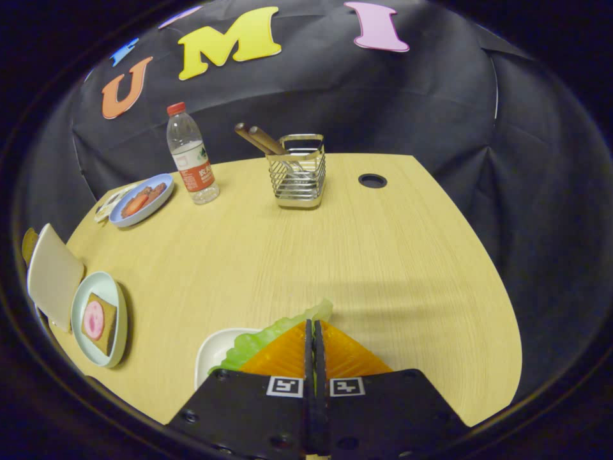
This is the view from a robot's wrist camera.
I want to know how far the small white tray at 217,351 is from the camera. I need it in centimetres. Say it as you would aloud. fifteen centimetres
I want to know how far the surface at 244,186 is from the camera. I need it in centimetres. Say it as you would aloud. forty-two centimetres
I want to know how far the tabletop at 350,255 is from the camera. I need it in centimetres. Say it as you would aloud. twenty-five centimetres
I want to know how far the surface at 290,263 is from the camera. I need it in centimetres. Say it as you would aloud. twenty-five centimetres
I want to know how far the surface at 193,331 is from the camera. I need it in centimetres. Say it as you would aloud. eighteen centimetres
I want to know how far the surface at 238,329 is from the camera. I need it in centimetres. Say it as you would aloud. seventeen centimetres
